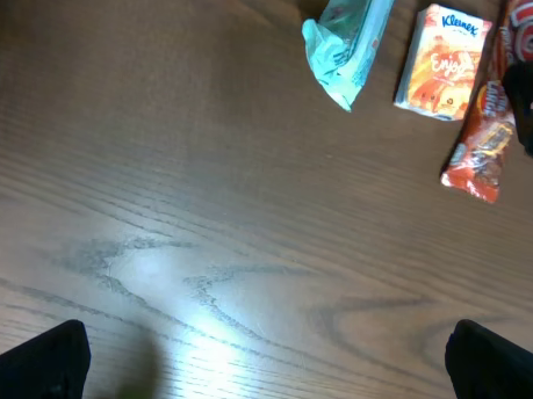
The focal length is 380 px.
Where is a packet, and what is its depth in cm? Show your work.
Location: (345, 36)
Edge pixels: (302, 29), (374, 55)
Size in pixels = √((374 - 302)² + (55 - 29)²) = 77 px
Physical size ≈ 5.6 cm
Distance from the camera = focal length × physical size / size in pixels = 380 × 5.6 / 77 = 27.6 cm
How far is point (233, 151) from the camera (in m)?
0.301
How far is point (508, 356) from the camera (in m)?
0.073
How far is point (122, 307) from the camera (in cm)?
31.2
